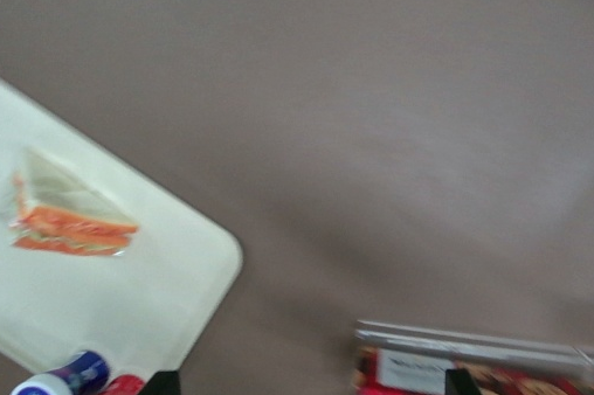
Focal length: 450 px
Question: Can you see the tray?
Answer: yes

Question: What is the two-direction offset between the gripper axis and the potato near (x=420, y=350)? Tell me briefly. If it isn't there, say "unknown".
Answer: unknown

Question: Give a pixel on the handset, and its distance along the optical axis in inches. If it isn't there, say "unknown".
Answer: unknown

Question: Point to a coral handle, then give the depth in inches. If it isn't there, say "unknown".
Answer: unknown

